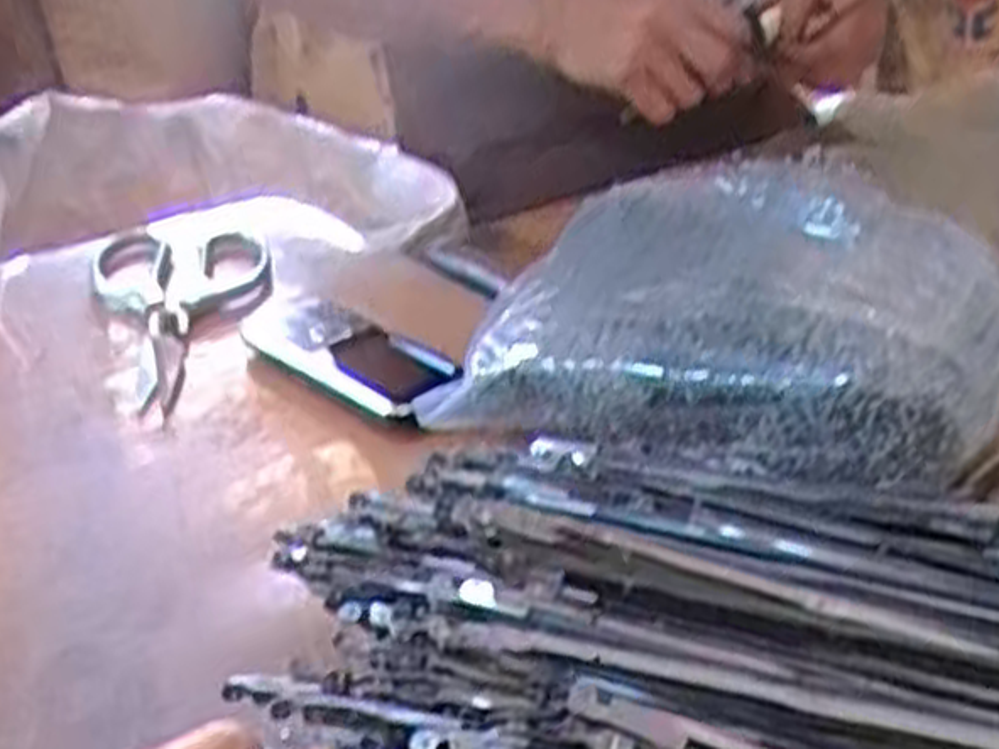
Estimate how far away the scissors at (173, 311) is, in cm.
67.0
